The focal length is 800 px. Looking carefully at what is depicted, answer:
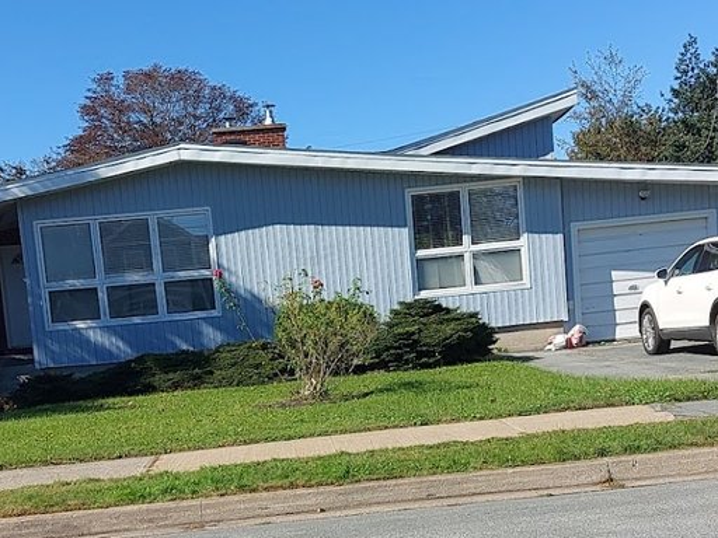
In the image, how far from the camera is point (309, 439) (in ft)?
26.8

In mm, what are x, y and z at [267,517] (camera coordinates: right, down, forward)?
(-709, 1920, 6181)

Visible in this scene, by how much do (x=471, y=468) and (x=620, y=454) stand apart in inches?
49.6

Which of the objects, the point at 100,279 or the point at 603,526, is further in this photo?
the point at 100,279

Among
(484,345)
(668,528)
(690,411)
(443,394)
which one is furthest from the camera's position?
(484,345)

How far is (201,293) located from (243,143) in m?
4.91

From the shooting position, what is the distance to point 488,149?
1766 cm

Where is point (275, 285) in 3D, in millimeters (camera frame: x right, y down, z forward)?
(-1494, 289, 14345)

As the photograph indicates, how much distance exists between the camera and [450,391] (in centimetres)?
1037

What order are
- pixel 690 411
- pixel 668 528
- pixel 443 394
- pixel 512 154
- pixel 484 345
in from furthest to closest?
pixel 512 154, pixel 484 345, pixel 443 394, pixel 690 411, pixel 668 528

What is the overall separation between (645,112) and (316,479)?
1514 inches

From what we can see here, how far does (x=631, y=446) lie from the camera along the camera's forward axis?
681cm

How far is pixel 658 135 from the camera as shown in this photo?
134 ft

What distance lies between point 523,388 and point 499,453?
3.39 metres

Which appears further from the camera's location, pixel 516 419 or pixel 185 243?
pixel 185 243

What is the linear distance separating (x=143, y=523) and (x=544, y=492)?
3108 mm

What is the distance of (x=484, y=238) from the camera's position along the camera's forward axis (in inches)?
580

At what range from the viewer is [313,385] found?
10.6 m

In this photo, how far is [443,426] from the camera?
840cm

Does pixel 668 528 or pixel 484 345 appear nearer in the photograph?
pixel 668 528

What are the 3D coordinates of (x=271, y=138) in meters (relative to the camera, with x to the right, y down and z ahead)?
(-2.00, -2.99, 18.26)

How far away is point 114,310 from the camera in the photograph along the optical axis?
1406 cm

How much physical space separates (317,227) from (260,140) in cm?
461
